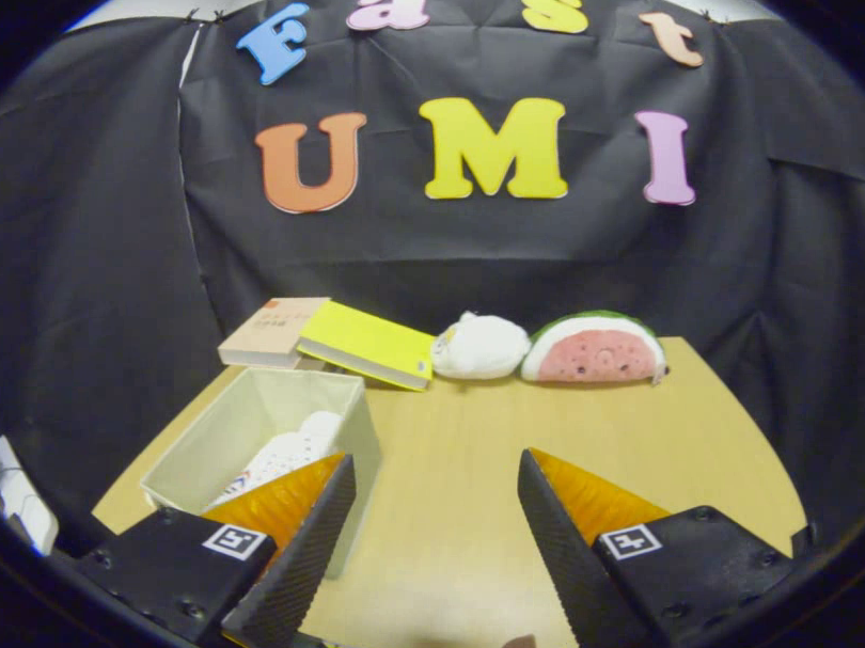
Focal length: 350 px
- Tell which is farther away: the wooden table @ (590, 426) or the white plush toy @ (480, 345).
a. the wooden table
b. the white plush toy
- b
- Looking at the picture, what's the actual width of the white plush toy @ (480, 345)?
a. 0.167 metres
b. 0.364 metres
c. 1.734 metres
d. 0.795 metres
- a
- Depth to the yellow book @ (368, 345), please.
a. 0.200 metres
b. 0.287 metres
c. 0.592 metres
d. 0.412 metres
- c
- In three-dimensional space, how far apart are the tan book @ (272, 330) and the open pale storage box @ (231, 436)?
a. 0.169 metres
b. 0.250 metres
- b
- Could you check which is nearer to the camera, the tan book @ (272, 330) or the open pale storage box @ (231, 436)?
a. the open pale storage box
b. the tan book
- a
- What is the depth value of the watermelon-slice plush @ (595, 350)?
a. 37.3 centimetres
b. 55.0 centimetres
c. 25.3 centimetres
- b
